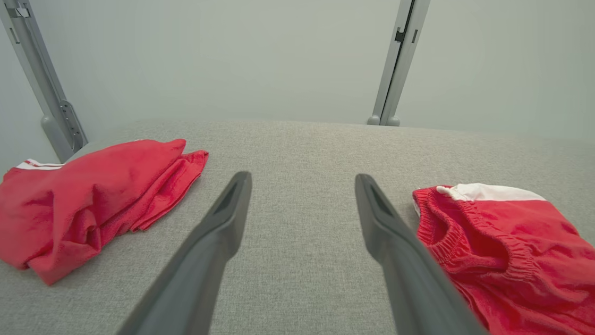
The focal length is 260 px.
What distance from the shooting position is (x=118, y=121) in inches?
32.45

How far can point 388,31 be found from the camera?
2.332 ft

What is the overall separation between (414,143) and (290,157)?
22.1 cm

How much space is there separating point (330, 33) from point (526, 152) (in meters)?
0.53

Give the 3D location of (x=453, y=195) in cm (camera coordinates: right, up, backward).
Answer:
(14.9, -2.7, -24.8)

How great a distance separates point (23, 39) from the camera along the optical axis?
629 millimetres

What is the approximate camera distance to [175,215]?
0.27 meters

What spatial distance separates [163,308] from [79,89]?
98.3 centimetres

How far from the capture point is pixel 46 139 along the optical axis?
677mm

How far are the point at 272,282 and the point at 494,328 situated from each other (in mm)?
173

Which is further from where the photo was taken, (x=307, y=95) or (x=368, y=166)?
(x=307, y=95)

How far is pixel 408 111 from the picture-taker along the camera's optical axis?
0.84 m

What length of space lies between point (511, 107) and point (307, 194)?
2.954ft

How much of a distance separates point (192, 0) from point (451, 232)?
757 millimetres

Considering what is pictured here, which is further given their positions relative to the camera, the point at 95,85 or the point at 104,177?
the point at 95,85

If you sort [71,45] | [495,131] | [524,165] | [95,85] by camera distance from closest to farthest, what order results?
[524,165], [71,45], [95,85], [495,131]

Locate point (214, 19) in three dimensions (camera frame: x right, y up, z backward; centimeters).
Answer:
(-21.8, 39.1, -67.4)

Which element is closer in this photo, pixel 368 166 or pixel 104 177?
pixel 104 177

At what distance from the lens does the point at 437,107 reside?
0.84 meters

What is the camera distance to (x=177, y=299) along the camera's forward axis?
0.192 feet

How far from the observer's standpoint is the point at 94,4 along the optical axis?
63.6 cm

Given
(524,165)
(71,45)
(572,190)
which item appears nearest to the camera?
(572,190)

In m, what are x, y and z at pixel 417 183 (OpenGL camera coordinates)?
(0.157, -0.020, -0.341)
